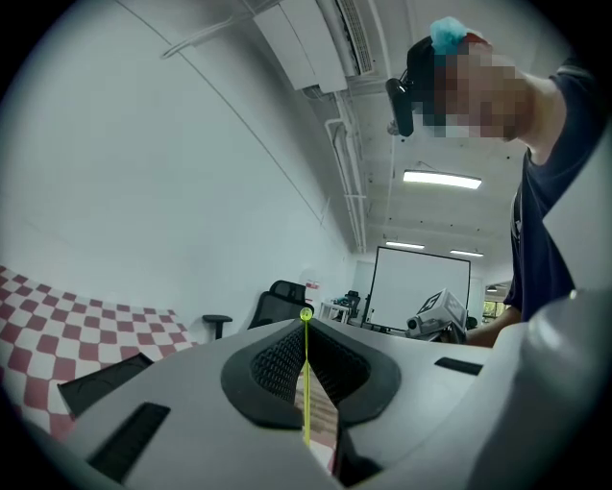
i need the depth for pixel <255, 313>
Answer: ~1.19 metres
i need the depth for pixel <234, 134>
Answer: ~0.84 metres
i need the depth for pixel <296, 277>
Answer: ~1.88 metres
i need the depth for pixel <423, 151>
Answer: ~1.90 metres
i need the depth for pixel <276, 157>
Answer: ~1.27 metres
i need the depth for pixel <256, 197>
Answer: ~1.14 metres
